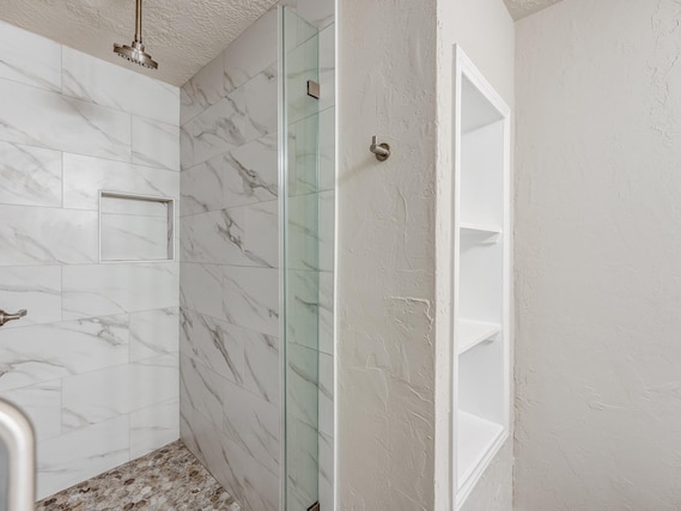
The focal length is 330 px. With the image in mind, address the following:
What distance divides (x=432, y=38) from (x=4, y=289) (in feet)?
5.34

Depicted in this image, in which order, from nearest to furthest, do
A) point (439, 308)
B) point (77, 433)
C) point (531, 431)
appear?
point (439, 308) < point (531, 431) < point (77, 433)

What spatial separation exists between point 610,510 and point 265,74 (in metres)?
1.77

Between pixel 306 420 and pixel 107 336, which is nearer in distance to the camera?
pixel 306 420

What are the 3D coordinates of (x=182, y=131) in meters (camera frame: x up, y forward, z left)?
(0.62, 1.65, 0.78)

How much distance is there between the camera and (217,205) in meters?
1.41

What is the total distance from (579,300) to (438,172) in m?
0.69

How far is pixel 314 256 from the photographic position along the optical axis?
957mm

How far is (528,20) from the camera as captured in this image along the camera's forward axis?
1.10 metres

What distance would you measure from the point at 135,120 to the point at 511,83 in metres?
1.58

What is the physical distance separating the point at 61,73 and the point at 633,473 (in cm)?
242

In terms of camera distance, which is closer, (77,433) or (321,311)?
(321,311)

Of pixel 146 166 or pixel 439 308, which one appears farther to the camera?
pixel 146 166

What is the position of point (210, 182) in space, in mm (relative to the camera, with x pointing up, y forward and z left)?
(318, 1450, 568)

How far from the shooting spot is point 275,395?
114cm

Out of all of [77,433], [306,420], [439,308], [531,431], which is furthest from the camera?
[77,433]

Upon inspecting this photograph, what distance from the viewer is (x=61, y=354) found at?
1342 millimetres

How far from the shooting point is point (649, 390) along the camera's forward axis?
91cm

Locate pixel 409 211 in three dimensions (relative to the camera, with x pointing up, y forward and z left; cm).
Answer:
(10, 76, -16)

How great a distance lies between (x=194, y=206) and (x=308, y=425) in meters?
1.11

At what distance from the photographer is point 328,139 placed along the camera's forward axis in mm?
919

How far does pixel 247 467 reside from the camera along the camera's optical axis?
1.26m

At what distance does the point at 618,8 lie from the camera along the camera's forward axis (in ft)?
3.08
